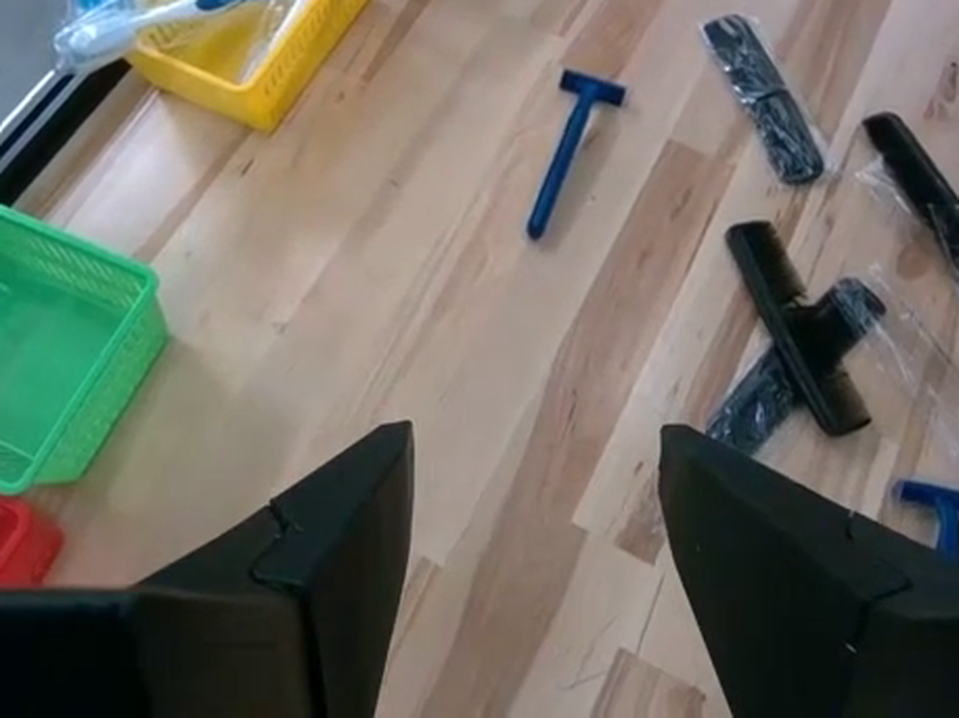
- Is the horizontal gap from the yellow bin at column 193, row 72 to the left edge bigger than half the image width?
- No.
- To push the black comb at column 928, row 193 off the nearer of the photo's left and right edges, which side of it do I poke, right or left?
- Left.
